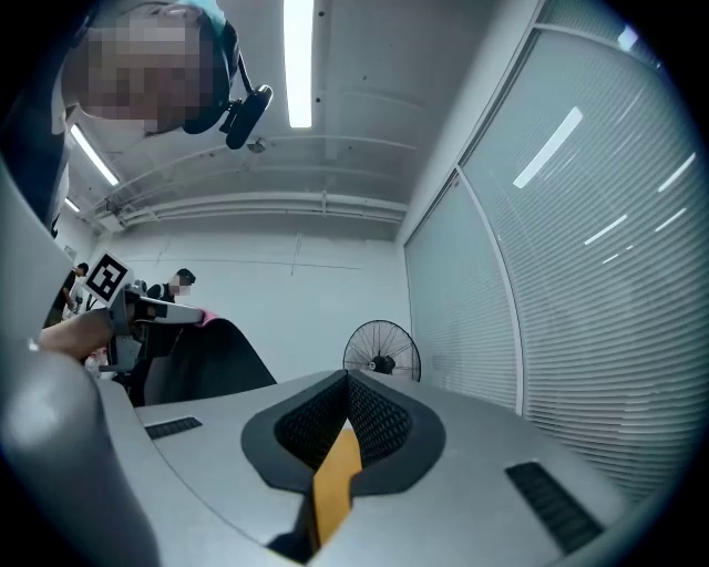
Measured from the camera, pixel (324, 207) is 175.8 cm away.
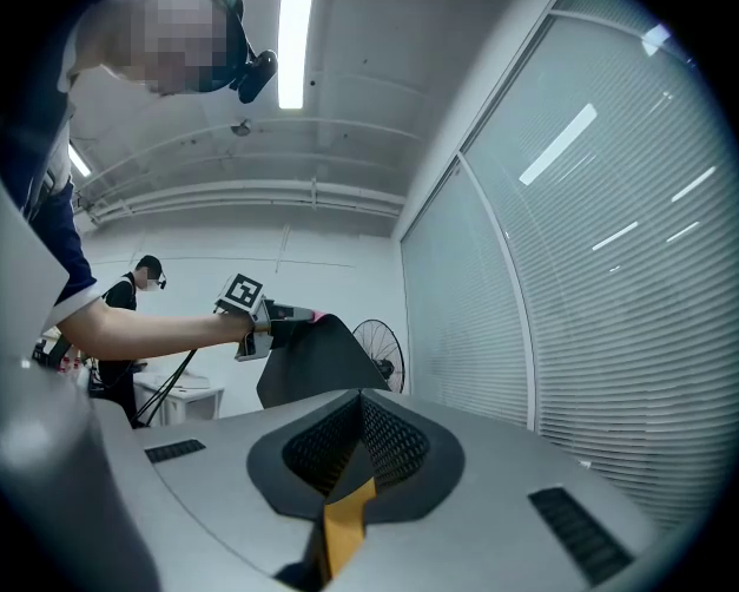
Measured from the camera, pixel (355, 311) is 178.1 cm away.
